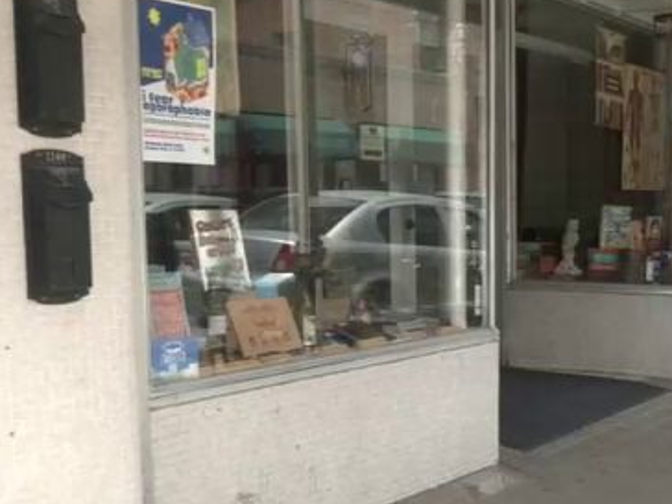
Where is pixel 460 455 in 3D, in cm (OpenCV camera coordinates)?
(62, 101, 541)

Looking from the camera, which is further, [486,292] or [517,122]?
[517,122]

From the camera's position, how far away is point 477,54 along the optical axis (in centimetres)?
586

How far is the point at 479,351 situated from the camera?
18.1 ft

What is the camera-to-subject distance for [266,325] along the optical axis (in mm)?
4726

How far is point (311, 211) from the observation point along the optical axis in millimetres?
5412

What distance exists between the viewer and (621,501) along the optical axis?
527 cm

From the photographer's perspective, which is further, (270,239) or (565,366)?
(565,366)

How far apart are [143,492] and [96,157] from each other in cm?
116

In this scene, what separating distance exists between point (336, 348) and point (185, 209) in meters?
0.99

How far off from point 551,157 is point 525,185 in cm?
32

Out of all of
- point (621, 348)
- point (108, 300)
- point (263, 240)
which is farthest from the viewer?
point (621, 348)

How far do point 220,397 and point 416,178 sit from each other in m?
2.04

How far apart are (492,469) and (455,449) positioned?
0.34 meters

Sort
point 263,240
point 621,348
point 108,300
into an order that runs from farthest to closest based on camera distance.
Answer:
point 621,348 → point 263,240 → point 108,300

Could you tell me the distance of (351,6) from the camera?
5.97 metres

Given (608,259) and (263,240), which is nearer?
(263,240)

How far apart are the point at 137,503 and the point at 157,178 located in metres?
1.19

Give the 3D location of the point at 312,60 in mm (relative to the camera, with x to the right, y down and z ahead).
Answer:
(-103, -954, 5658)

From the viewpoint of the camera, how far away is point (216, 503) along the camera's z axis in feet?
13.7

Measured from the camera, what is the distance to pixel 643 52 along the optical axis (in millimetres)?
8402

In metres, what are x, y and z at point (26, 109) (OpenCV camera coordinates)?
(-0.91, -0.42, 3.52)

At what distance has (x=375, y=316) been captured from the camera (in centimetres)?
540
